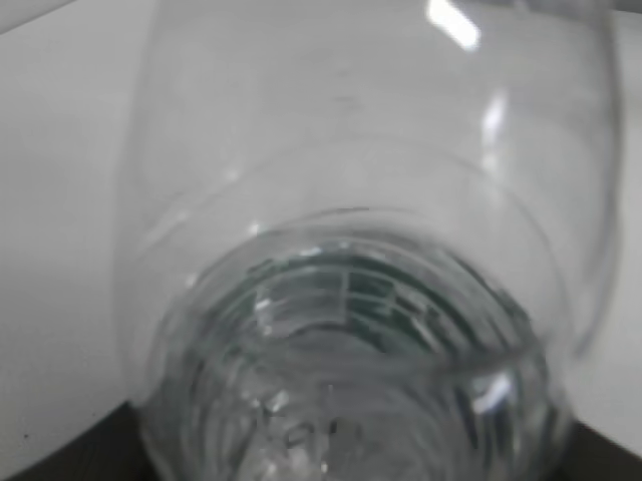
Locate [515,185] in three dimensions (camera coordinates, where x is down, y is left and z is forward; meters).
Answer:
(-0.022, -0.113, 0.288)

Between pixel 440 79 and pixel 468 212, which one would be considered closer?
pixel 468 212

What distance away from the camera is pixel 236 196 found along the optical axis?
0.871ft

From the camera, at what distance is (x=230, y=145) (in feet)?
0.984

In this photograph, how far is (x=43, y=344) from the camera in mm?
182

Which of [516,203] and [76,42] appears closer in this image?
[516,203]

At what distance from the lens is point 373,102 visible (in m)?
0.347

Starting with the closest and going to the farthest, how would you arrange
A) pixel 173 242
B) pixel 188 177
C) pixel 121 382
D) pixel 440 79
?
pixel 121 382 < pixel 173 242 < pixel 188 177 < pixel 440 79

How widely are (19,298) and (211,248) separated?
0.079 meters

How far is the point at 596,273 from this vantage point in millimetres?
238

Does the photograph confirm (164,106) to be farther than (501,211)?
Yes

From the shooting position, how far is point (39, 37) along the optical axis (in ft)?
1.293

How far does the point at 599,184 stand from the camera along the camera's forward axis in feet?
0.961

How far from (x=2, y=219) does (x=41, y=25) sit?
257mm

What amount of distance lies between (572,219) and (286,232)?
0.154 m

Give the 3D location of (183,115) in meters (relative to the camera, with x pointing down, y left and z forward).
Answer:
(-0.070, 0.088, 0.317)

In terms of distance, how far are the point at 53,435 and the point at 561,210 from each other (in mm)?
256

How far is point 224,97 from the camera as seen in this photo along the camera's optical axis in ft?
1.098

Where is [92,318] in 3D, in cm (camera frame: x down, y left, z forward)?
(3.6, 8.8, 19.3)

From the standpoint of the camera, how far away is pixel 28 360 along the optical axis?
177 millimetres

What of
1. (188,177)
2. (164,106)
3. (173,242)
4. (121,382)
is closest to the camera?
(121,382)

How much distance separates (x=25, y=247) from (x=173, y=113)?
0.133 m

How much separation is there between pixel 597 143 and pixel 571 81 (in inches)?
3.25
